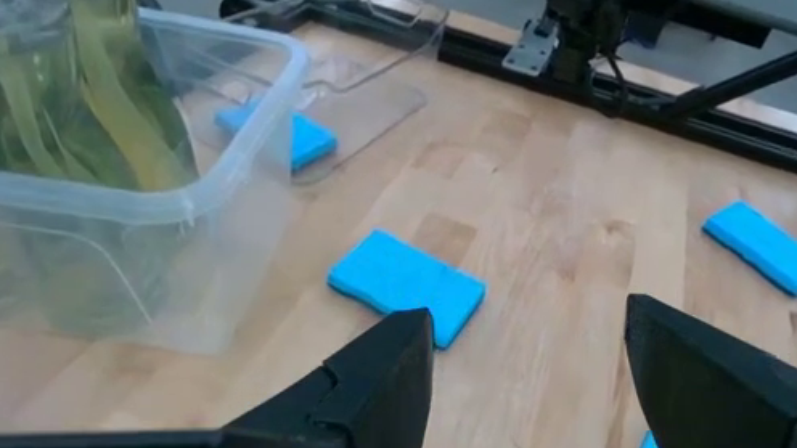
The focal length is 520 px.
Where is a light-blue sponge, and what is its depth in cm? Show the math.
Pixel: (388, 273)
Edges: (351, 253), (467, 318)
Apparent size = √((467 - 351)² + (318 - 253)²) = 133 px
True size ≈ 10.3 cm
Distance from the camera = focal length · true size / apparent size = 520 · 10.3 / 133 = 40.3 cm
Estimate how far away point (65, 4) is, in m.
0.24
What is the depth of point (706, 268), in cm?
47.8
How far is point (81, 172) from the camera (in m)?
0.28
